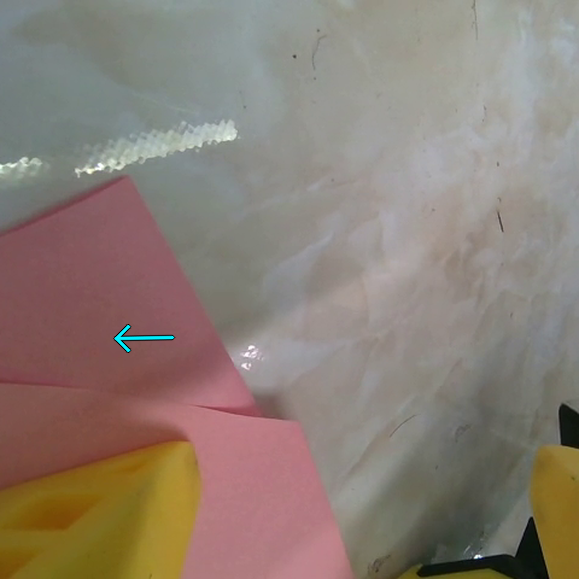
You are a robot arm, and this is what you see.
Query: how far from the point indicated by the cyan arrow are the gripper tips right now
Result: 5.2 cm
